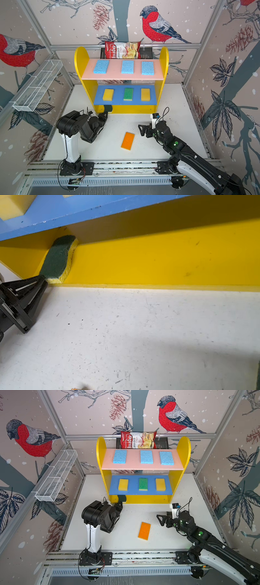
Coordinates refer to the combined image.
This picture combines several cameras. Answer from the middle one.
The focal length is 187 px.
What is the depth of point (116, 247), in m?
0.359
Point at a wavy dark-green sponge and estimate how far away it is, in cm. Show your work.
Location: (58, 259)
Opposite edges: (50, 282), (69, 234)
Apparent size = sqrt((69 - 50)**2 + (282 - 234)**2) = 52 px
Real size ~ 11.7 cm
Distance = focal length * real size / apparent size = 187 * 11.7 / 52 = 42.1 cm
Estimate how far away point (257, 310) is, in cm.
21.1
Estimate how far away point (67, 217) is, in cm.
21.7
